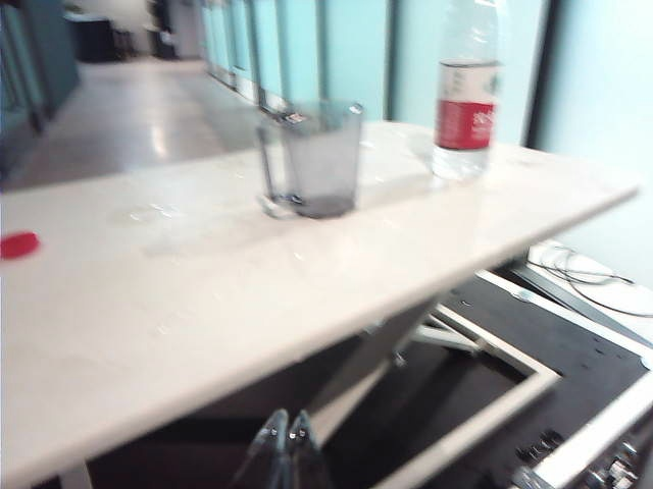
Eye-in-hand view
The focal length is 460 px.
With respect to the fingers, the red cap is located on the left.
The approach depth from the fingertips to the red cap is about 11.3 inches.
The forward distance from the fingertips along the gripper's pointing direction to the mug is 13.8 inches.
